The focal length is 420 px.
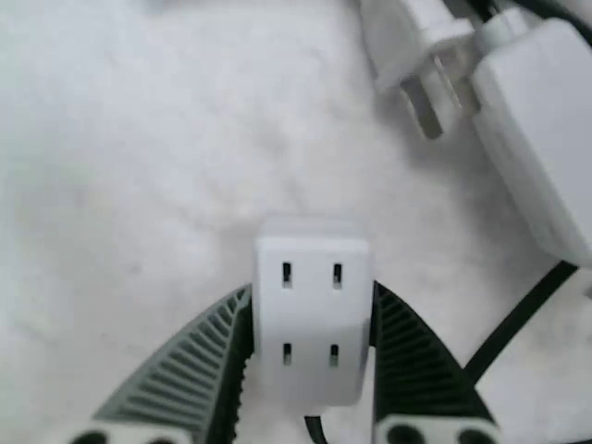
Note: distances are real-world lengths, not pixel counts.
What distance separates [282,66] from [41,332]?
0.11 m

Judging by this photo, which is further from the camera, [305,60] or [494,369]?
[494,369]

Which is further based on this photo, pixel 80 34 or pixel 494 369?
pixel 494 369

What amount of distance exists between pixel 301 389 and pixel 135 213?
0.207 feet

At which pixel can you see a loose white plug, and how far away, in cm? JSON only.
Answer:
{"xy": [421, 88], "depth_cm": 9.9}

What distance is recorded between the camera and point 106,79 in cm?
10.4

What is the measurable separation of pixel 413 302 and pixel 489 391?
0.04 m

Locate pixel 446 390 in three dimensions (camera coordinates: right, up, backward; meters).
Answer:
(0.029, -0.032, -0.078)

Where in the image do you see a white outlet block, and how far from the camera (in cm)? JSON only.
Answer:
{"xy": [312, 277], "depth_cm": 9.3}

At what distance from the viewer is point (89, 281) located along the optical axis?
12.3cm

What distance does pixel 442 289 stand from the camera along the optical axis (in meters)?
0.12

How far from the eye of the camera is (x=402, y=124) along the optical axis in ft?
0.34

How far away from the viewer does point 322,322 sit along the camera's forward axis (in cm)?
9.6

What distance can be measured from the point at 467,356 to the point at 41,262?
0.418ft

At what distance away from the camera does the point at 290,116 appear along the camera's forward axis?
0.339ft

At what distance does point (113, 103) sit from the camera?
0.11m

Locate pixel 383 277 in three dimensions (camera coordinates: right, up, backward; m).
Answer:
(0.027, -0.017, -0.116)

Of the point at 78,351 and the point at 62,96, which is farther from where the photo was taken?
the point at 78,351

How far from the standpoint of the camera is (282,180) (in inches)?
4.29
